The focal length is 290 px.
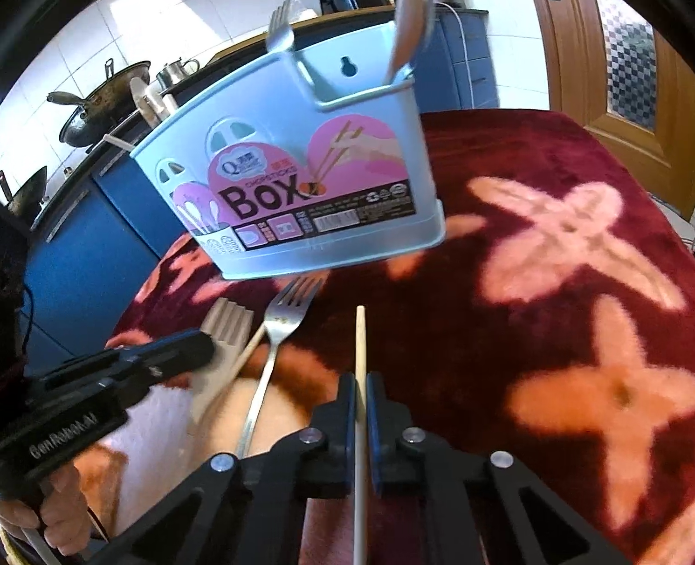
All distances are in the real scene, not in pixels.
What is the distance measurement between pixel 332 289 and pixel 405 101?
0.377 feet

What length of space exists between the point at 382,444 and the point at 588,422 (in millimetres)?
86

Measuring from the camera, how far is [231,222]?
0.592ft

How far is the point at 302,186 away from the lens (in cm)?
15.4

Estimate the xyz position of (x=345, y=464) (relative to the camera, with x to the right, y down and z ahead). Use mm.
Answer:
(-1, 50, 67)

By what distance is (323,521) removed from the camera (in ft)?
0.282

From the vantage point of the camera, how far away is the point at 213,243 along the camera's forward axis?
8.00 inches

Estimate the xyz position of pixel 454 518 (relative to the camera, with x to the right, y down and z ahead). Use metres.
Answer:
(0.023, 0.051, 0.043)

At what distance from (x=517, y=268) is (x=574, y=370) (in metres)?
0.066

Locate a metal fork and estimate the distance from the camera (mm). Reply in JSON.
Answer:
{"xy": [283, 320], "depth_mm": 157}

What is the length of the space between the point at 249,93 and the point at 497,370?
17.2 centimetres

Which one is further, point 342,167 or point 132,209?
point 132,209

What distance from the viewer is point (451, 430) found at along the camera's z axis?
9.6cm

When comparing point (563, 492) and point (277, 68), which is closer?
point (563, 492)

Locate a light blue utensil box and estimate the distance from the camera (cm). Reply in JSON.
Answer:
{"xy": [301, 189], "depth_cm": 15.5}

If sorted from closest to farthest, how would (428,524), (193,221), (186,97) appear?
1. (428,524)
2. (193,221)
3. (186,97)

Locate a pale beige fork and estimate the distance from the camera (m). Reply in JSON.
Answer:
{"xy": [227, 329], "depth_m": 0.152}

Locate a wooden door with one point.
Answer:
(637, 68)

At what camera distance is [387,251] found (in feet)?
0.598

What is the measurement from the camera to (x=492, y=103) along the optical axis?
1.108 m

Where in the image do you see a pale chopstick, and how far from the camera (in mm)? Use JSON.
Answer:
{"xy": [360, 348], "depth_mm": 126}

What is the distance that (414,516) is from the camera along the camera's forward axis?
0.255 ft
